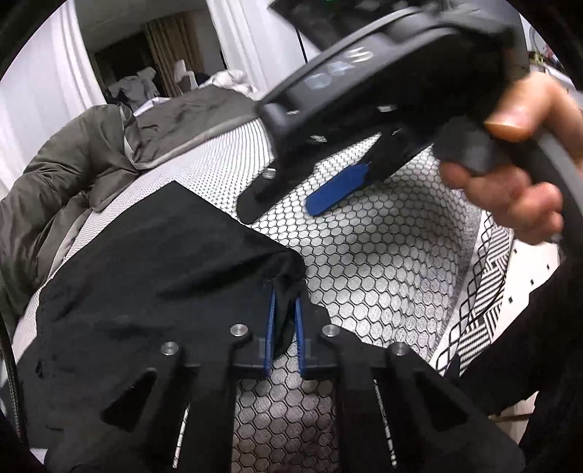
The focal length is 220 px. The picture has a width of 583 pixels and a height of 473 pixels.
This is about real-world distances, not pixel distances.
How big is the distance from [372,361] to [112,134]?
84.4 centimetres

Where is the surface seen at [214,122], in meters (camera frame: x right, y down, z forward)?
(-0.225, -0.355, 0.642)

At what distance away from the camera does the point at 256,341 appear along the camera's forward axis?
0.07 meters

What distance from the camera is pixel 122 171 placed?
0.54 meters

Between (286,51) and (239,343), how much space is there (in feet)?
8.21

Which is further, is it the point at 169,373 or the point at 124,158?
the point at 124,158

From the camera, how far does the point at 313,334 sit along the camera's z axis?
3.11 inches

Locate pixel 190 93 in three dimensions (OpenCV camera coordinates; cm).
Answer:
(-48.0, -71.6, 92.8)

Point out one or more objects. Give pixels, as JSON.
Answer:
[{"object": "honeycomb-patterned mattress", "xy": [368, 262]}, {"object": "olive-grey duvet", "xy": [69, 171]}, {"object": "black-and-white patterned sheet", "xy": [485, 284]}, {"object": "black pants", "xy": [153, 269]}]

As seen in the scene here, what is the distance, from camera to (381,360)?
0.205ft

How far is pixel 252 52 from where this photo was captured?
1.71m

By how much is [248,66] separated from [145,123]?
161.1cm

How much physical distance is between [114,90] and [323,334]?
4.42 metres

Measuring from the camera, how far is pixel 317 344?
0.242ft

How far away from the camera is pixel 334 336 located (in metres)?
0.07

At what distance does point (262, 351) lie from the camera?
71 millimetres

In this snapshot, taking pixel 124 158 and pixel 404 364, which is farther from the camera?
pixel 124 158
